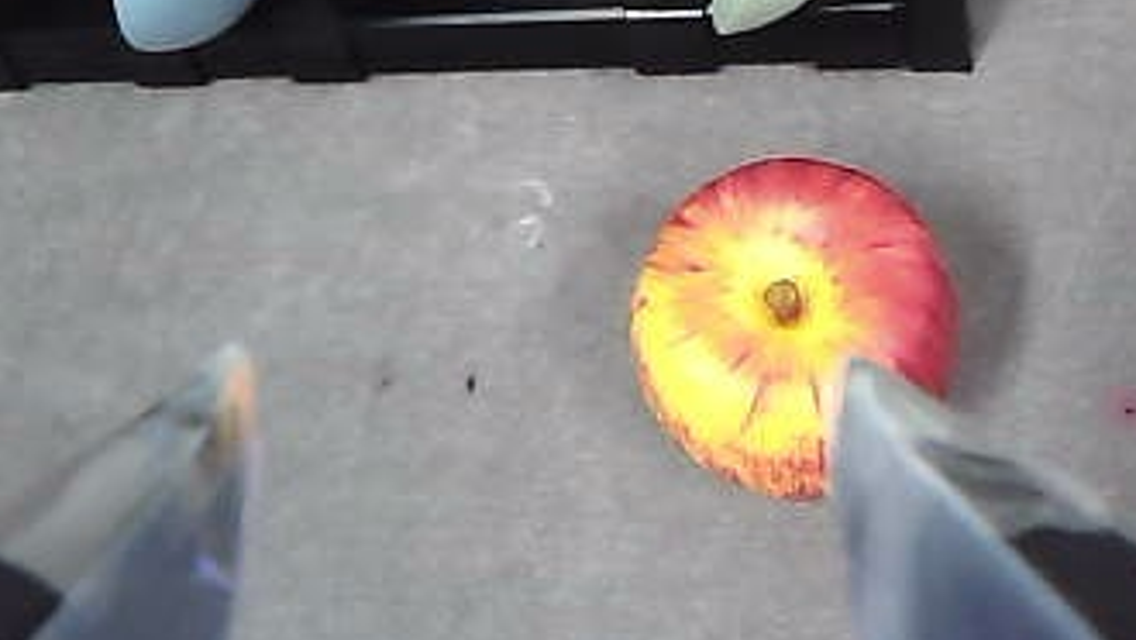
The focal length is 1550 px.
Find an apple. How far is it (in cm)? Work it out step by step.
Location: (790, 266)
Edge pixels: (662, 419), (917, 214)
Span in the image = sqrt((917 - 662)^2 + (419 - 214)^2) = 327 px
True span: about 6.8 cm
Depth = focal length * true span / span in the image = 1550 * 6.8 / 327 = 32.2 cm
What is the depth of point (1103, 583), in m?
0.093
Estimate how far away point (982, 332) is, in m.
0.371
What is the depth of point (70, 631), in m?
0.091
